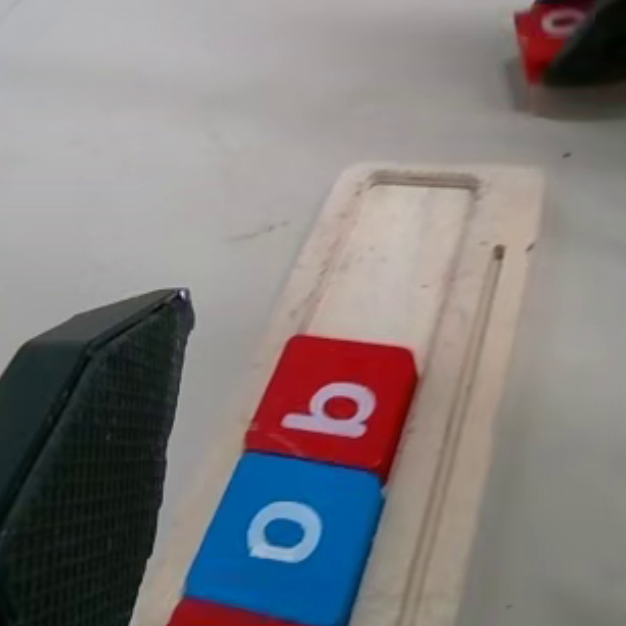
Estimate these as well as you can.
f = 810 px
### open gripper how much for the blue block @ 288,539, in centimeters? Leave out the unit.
3.1

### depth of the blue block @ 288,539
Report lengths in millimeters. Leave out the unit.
148

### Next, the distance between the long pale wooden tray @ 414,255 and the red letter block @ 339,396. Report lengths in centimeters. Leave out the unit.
5.2

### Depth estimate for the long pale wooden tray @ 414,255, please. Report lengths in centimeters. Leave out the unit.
21.0

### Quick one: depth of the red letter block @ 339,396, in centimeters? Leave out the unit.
17.1

